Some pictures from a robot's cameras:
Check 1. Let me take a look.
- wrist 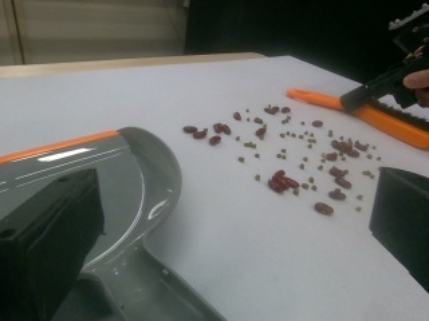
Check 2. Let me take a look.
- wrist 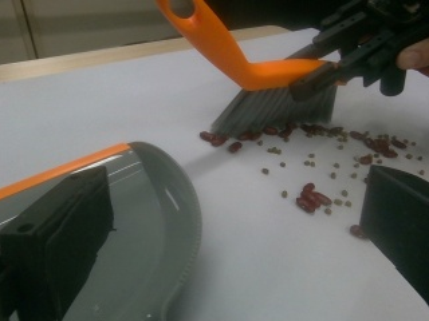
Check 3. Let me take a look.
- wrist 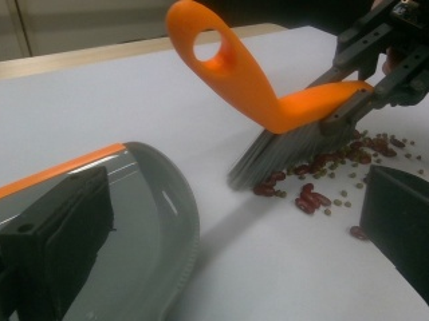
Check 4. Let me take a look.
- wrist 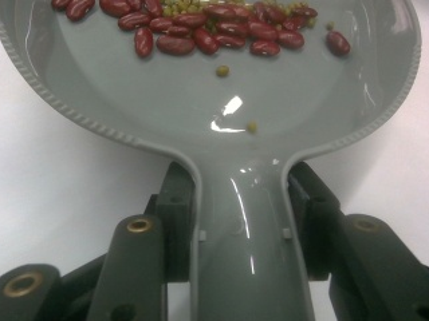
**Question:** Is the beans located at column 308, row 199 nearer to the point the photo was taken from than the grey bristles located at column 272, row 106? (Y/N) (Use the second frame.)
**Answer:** Y

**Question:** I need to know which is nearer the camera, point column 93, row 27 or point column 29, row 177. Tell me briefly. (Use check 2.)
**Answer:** The nearer one is point column 29, row 177.

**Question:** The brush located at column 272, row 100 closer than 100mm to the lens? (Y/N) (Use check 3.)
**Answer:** N

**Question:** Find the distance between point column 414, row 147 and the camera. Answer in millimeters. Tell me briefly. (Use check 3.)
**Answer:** Close to 313mm.

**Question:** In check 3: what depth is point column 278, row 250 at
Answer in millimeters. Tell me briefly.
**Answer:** It's 193mm away.

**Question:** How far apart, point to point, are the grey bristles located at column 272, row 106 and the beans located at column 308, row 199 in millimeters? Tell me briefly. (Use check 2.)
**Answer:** Somewhere around 103mm.

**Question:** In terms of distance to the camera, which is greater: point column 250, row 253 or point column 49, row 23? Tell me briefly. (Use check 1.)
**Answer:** point column 49, row 23

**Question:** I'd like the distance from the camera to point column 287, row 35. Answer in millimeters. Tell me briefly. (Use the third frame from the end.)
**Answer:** Roughly 581mm from the viewpoint.

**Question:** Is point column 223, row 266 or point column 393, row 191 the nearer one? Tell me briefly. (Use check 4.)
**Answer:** Pretty sure it's point column 223, row 266.

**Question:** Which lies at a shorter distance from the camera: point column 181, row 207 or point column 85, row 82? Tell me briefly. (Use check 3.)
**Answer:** That would be point column 181, row 207.

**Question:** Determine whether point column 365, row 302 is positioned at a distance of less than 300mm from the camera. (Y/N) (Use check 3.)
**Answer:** Y

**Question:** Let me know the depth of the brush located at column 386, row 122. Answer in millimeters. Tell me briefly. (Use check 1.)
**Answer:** 405mm, roughly.

